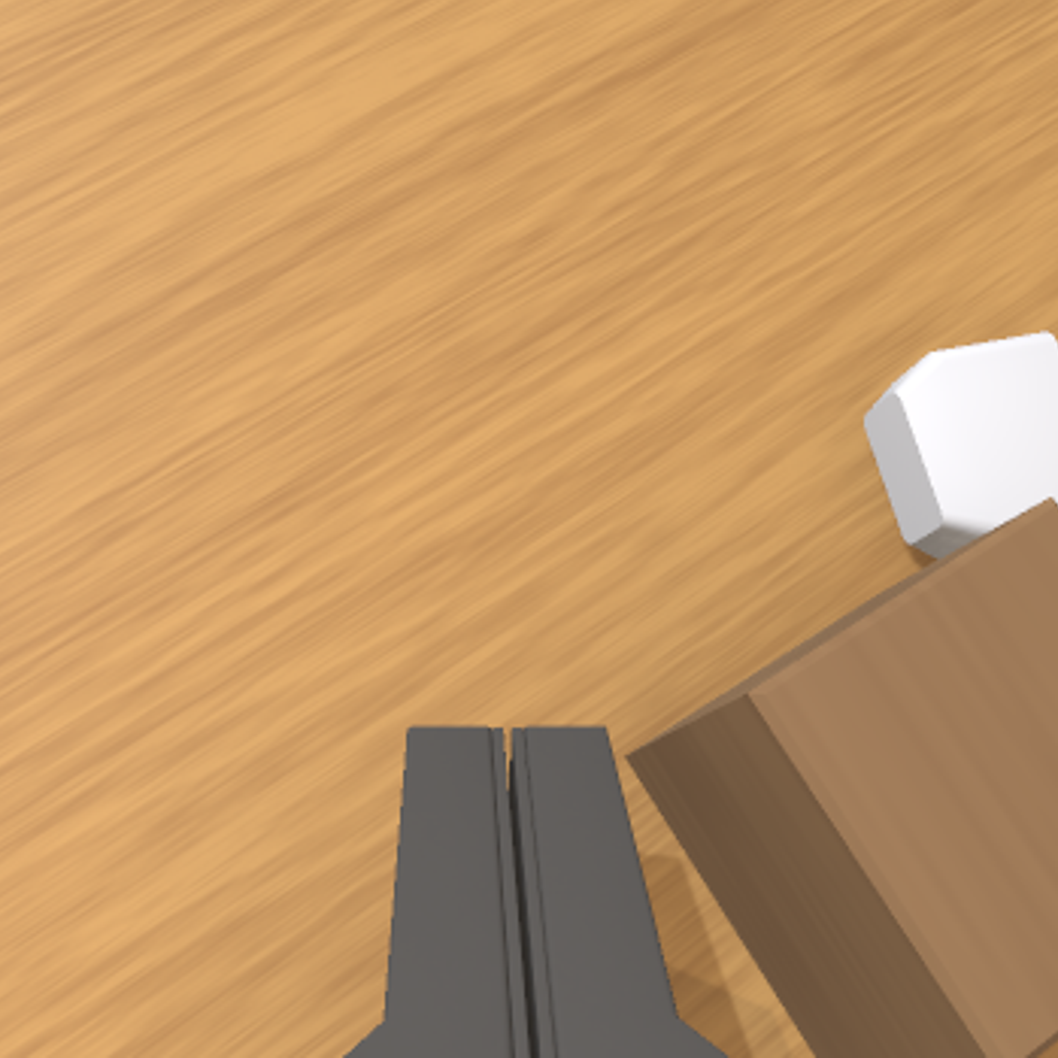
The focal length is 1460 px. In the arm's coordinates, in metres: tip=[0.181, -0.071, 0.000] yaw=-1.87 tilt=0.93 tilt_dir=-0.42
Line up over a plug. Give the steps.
Plug: pixel (1035, 435)
Spot straight below the gripper: (474, 809)
Offset right in the picture ≈ 0.068 m
Offset up in the picture ≈ 0.045 m
Picture right, in the arm's axes = (cos(yaw), sin(yaw)) = (cos(-1.87), sin(-1.87)) = (-0.295, -0.956)
Picture up, in the arm's axes = (-sin(yaw), cos(yaw)) = (0.956, -0.295)
Move = offset right × picture right + offset up × picture up = 0.068 × (-0.295, -0.956) + 0.045 × (0.956, -0.295) = (0.023, -0.078) m
Target = tip + move = (0.181, -0.071) + (0.023, -0.078) = (0.204, -0.149) m
Distance to move = √(0.023² + (-0.078)²) = 0.081 m
Lined up before moving (within 0.02 m)? 0.081 ≥ 0.02, so no
